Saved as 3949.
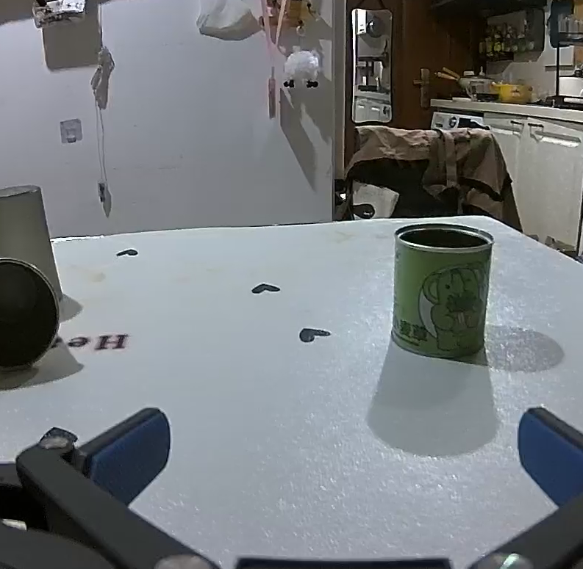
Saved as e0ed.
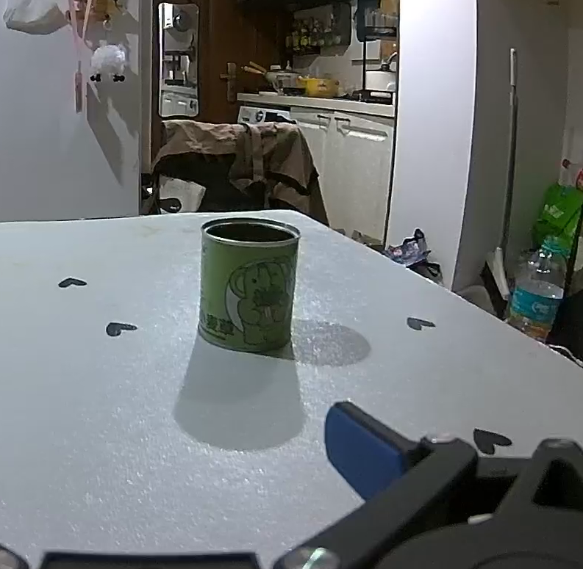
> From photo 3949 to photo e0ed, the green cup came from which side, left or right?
right
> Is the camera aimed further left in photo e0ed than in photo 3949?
no
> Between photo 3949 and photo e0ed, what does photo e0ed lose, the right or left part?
left
